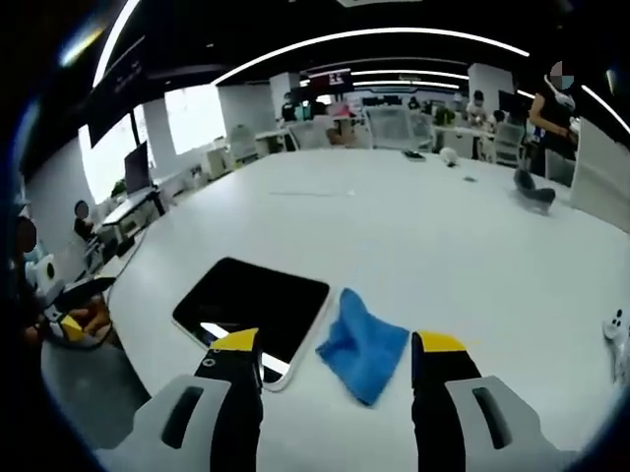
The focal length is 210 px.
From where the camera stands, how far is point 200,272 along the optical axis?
13.51 inches

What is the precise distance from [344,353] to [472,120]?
367.8cm

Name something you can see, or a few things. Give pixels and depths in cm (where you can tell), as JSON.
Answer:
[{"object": "blue cloth", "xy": [362, 346], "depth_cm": 18.5}, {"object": "white table", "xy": [443, 236], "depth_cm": 34.5}, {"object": "dark mirror", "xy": [254, 306]}]

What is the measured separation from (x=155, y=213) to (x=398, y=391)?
133.0 cm

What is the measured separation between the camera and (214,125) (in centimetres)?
432.0

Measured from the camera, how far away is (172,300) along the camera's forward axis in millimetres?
286

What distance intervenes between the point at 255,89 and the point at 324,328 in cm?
708.5

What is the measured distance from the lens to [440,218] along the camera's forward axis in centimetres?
39.6

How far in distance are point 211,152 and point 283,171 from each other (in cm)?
409.4

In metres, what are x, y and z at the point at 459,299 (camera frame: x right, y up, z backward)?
(0.176, -0.078, -0.231)

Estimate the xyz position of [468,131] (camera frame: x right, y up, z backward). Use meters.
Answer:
(1.805, 1.411, -1.950)

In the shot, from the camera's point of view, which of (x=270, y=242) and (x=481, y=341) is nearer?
(x=481, y=341)

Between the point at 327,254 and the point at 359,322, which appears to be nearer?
the point at 359,322

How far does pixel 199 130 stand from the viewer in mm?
4025

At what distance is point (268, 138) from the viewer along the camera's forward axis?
3858mm

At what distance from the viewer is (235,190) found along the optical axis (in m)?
0.721

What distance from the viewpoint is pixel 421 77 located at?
3.823 meters

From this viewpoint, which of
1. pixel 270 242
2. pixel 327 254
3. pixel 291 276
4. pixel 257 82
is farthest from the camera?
pixel 257 82
